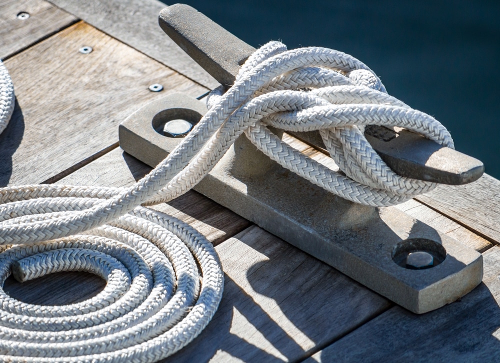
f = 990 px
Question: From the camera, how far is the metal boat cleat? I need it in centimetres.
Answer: roughly 71.4cm

